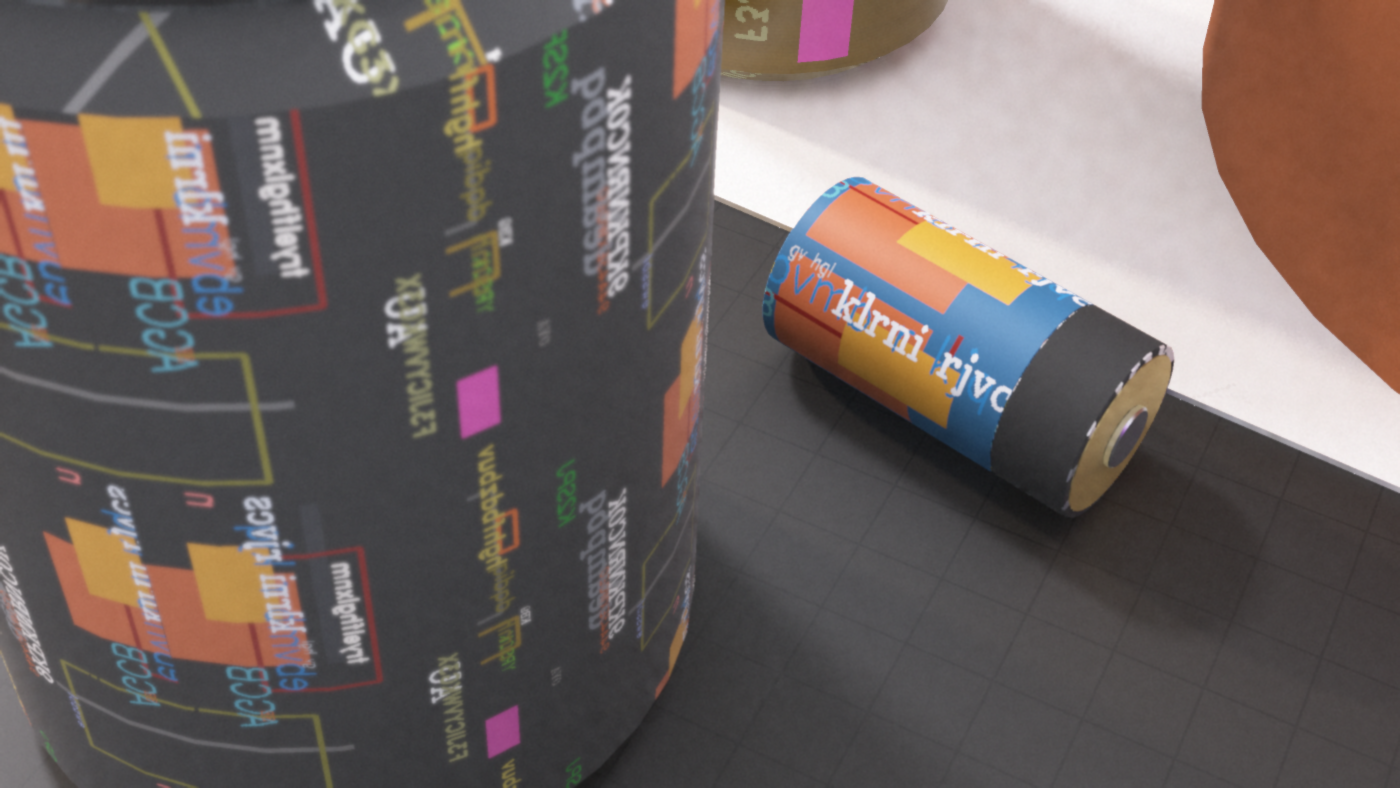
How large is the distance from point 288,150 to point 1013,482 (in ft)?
0.45

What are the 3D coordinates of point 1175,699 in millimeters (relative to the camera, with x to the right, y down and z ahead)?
(59, 38, 235)

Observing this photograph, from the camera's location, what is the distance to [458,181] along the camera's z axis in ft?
0.47

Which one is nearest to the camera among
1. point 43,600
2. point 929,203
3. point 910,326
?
point 43,600

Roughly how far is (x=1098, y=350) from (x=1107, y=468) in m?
0.02

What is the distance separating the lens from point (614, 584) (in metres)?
0.20

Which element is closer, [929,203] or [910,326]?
[910,326]

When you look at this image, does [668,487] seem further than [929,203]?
No

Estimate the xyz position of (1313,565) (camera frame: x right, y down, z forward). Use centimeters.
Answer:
(8.1, 2.3, 25.1)

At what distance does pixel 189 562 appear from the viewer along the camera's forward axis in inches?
6.67

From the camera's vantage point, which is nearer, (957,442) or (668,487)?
(668,487)

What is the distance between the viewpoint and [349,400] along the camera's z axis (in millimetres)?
156

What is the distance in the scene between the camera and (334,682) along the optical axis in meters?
0.18

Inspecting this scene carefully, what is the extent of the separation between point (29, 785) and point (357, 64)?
0.12 metres

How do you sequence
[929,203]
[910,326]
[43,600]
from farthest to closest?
[929,203] → [910,326] → [43,600]

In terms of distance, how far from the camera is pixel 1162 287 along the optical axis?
285 mm

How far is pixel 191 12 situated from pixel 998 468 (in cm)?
14.2

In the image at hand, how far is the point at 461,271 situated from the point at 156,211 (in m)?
0.02

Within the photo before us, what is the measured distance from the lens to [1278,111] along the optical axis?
0.917ft

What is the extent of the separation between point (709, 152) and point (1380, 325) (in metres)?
0.13

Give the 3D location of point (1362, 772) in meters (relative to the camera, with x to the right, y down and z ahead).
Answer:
(0.080, 0.045, 0.229)

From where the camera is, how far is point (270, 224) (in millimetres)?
141

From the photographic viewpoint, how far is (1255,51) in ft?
0.94
